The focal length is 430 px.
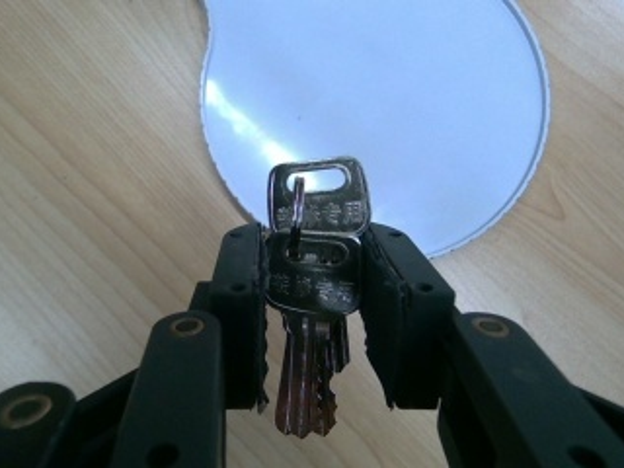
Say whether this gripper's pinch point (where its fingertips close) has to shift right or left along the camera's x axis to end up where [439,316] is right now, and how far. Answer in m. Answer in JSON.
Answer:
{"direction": "right", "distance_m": 0.023}

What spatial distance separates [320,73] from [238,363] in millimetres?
172

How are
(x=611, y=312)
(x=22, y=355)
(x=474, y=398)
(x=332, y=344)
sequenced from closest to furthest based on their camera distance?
(x=474, y=398), (x=332, y=344), (x=22, y=355), (x=611, y=312)

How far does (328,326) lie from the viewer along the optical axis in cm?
10.0

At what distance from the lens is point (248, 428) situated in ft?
0.66

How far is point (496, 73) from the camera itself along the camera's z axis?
0.22 meters

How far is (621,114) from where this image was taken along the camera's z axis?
230 millimetres

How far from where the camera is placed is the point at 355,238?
0.332 feet

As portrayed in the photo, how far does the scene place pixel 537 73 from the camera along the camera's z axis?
0.22 m

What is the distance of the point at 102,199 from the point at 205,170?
55 mm

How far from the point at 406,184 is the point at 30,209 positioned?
7.46 inches

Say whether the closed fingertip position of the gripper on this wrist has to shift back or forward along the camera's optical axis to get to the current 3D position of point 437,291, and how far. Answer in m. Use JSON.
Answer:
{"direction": "back", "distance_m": 0.036}

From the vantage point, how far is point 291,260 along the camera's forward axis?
100 mm

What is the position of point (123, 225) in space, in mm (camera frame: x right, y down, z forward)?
(-95, -5, 207)

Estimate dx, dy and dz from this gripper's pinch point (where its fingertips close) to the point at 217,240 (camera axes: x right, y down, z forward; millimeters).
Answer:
(-47, -3, 96)

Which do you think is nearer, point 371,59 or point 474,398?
point 474,398

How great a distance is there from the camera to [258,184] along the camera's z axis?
20.0cm

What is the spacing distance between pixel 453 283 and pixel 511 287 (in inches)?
1.12

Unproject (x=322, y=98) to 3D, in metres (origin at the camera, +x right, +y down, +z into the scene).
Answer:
(0.005, -0.067, 0.211)

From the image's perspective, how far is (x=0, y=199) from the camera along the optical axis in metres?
0.20

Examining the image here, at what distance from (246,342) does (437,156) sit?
162 mm

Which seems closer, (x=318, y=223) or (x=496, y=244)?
(x=318, y=223)

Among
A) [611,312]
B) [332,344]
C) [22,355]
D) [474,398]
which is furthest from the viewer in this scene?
[611,312]

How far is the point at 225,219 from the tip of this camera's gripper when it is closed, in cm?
10.8

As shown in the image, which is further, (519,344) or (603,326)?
(603,326)

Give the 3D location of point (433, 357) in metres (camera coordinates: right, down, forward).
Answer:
(0.022, 0.023, 0.080)

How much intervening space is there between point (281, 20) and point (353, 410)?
0.20 metres
